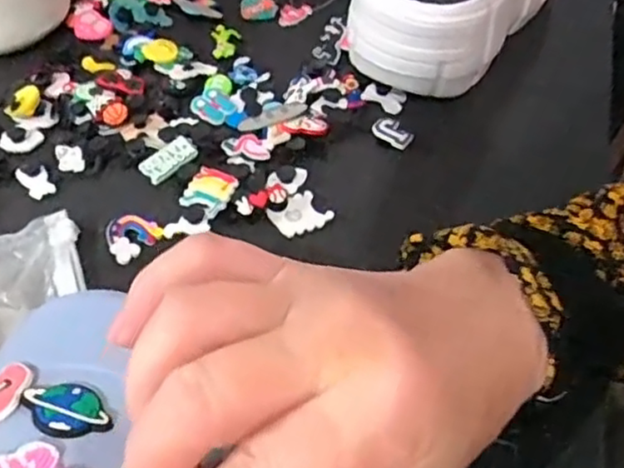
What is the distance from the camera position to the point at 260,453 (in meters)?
0.16

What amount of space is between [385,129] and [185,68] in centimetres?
14.5

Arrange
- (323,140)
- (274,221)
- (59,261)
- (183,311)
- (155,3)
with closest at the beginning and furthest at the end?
(183,311), (59,261), (274,221), (323,140), (155,3)

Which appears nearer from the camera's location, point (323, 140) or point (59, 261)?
point (59, 261)

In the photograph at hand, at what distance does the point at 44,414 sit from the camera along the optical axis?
201mm

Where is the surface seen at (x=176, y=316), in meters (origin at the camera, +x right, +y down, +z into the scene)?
(-0.035, 0.022, 0.171)

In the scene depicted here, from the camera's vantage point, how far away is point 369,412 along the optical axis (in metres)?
0.16

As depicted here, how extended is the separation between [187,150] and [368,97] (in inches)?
5.05

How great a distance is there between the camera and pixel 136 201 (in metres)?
0.38

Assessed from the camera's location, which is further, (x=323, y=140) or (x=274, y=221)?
(x=323, y=140)

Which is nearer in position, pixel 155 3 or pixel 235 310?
pixel 235 310

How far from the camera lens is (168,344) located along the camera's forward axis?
169 millimetres

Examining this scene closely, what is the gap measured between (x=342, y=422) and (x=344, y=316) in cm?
2.7

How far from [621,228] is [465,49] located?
16.9cm

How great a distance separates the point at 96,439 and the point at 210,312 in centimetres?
6.2

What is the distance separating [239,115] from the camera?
426 millimetres

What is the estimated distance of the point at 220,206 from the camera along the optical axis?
37.2 centimetres

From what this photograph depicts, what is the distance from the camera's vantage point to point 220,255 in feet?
0.62

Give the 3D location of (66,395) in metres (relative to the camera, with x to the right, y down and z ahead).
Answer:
(-0.077, 0.050, 0.206)

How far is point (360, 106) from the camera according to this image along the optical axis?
1.422ft

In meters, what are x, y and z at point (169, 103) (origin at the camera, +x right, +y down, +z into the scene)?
(-0.094, -0.085, 0.432)

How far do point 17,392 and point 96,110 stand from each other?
0.821ft

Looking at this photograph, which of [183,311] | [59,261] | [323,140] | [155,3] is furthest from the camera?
[155,3]
